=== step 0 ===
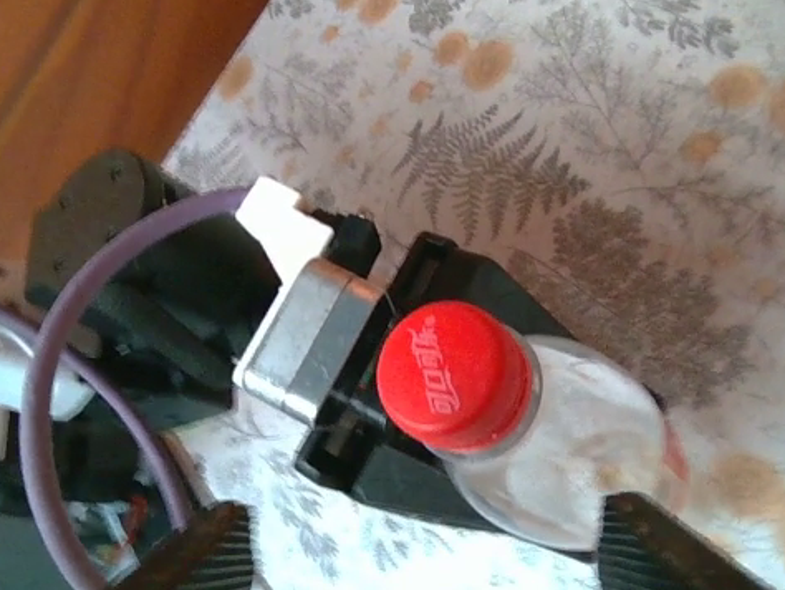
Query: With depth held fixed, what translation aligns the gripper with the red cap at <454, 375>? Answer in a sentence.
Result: To aim the arm at the red cap at <454, 375>, jog it 0.2 inches right and 0.1 inches up.
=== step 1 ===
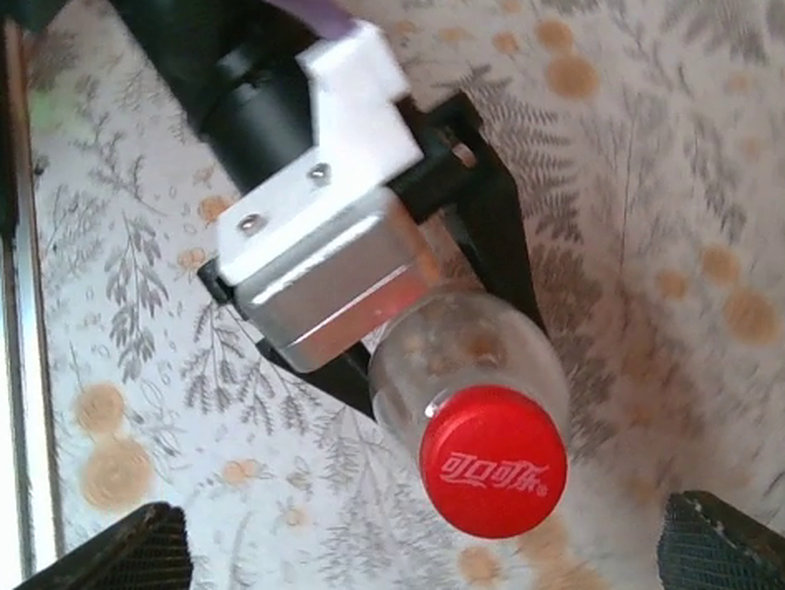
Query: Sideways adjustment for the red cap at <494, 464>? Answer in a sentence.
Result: Laterally, the red cap at <494, 464> lies away from the gripper tips by 0.5 inches right.
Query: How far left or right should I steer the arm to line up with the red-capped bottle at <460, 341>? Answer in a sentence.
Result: Centering the tool tip on the red-capped bottle at <460, 341> calls for a sideways translation of 0.4 inches right.
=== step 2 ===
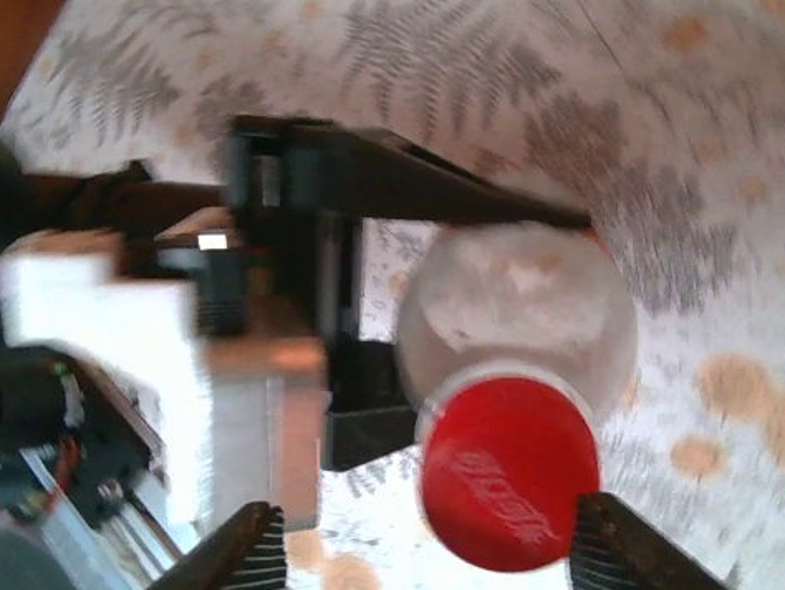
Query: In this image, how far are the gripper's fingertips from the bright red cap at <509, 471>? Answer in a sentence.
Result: The Euclidean distance from the gripper fingertips to the bright red cap at <509, 471> is 0.6 inches.
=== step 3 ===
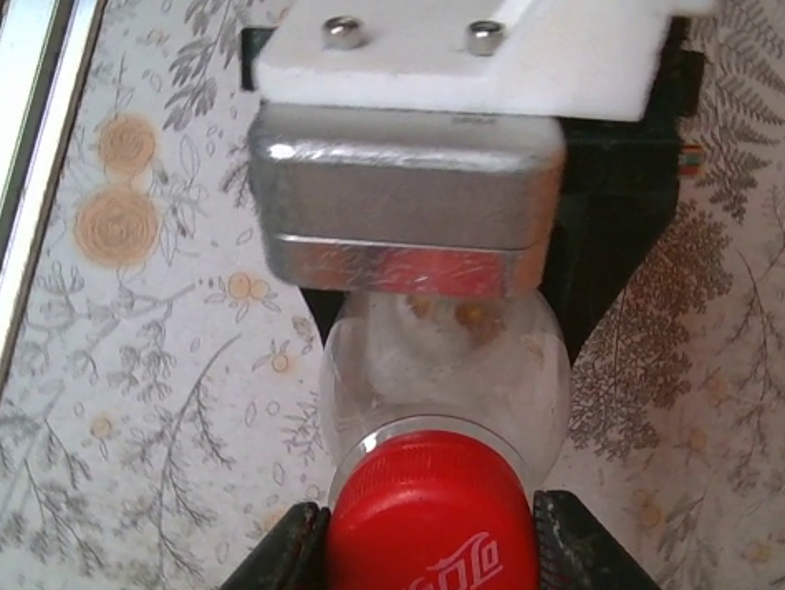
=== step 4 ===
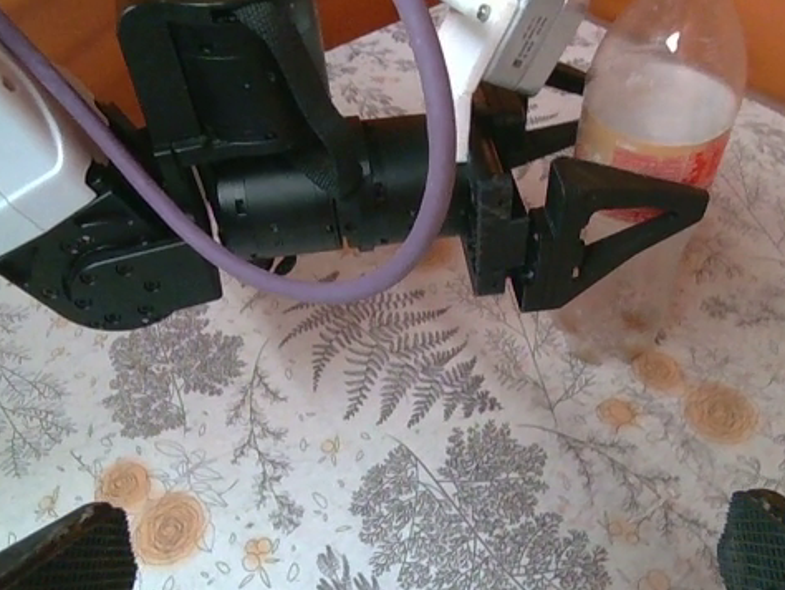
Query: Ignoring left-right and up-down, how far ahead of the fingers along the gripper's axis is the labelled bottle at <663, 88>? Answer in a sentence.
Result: Measured along the approach axis, the fingertips are short of the labelled bottle at <663, 88> by 7.4 inches.
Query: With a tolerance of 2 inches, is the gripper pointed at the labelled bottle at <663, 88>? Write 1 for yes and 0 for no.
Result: 0
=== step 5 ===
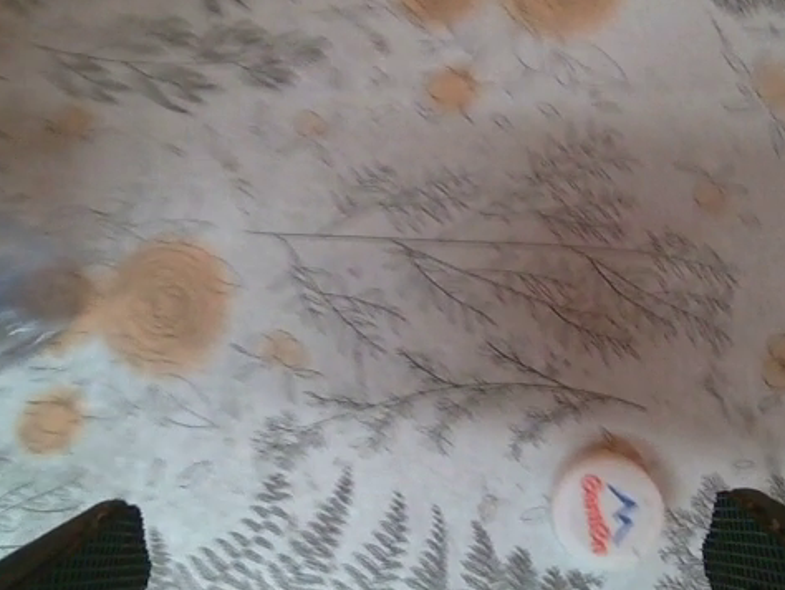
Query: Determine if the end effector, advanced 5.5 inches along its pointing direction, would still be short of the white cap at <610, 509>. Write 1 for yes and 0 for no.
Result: 0
